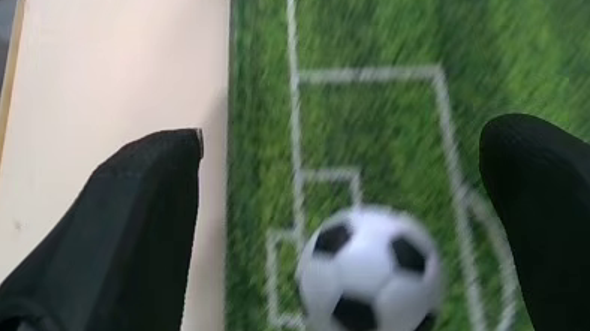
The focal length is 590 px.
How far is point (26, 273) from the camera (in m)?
0.064
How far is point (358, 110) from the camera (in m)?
0.131
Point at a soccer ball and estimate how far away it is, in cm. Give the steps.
Position in the image: (367, 273)
Opposite edges: (297, 284), (441, 284)
Size in pixels = 441 - 297 = 144 px
Real size: about 2.5 cm
Distance from the camera = focal length * real size / size in pixels = 590 * 2.5 / 144 = 10.2 cm
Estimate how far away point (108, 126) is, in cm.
13.2
